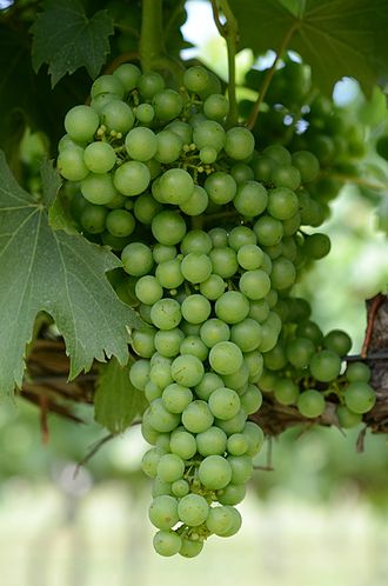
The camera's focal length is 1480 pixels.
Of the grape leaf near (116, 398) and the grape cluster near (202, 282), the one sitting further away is the grape leaf.
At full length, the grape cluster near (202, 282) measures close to 18 cm.
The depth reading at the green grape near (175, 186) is 55 cm.
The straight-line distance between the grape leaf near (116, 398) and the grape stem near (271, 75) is 16 cm.
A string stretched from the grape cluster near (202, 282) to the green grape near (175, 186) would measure 4 cm.
